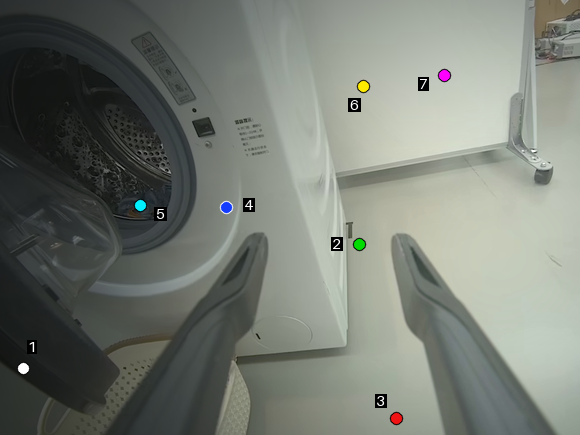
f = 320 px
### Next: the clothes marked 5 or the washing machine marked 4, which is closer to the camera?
the washing machine

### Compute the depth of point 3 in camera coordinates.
42.1 centimeters

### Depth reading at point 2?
83.8 centimeters

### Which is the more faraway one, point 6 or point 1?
point 6

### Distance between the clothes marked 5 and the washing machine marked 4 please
21.5 centimeters

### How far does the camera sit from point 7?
92.1 centimeters

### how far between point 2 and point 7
55.5 centimeters

